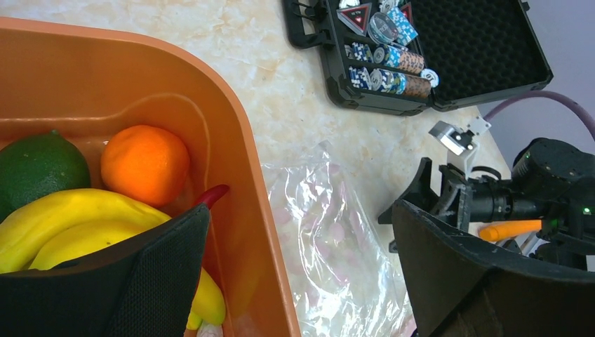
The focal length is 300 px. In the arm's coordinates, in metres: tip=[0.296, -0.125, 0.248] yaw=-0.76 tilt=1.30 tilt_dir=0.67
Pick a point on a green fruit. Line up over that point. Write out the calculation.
Green fruit: pixel (44, 168)
Where the gripper would land: (238, 241)
Error right in the image ≈ -0.143 m
Error up in the image ≈ 0.047 m
Image right, in the arm's axes = (cos(yaw), sin(yaw)) = (cos(-0.76), sin(-0.76)) = (0.725, -0.689)
Image up, in the arm's axes = (-sin(yaw), cos(yaw)) = (0.689, 0.725)
Move = error right * image right + error up * image up = -0.143 * (0.725, -0.689) + 0.047 * (0.689, 0.725) = (-0.071, 0.133) m
Target = tip + move = (0.296, -0.125) + (-0.071, 0.133) = (0.225, 0.008) m
Length of the move = sqrt((-0.071)^2 + 0.133^2) = 0.151 m
Lined up before moving (within 0.02 m)? 0.151 >= 0.02, so no
